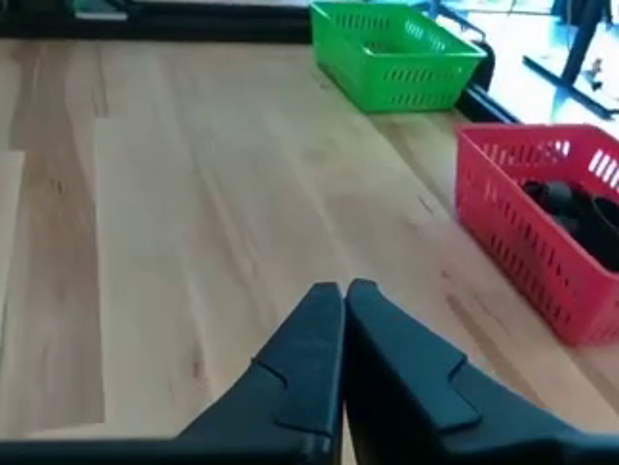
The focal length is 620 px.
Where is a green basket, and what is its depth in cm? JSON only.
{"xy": [395, 58], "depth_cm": 49.4}
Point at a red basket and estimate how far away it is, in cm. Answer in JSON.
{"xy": [602, 305], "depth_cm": 28.6}
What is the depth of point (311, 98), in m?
0.55
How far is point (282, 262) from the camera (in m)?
0.34
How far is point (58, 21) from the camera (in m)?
0.59
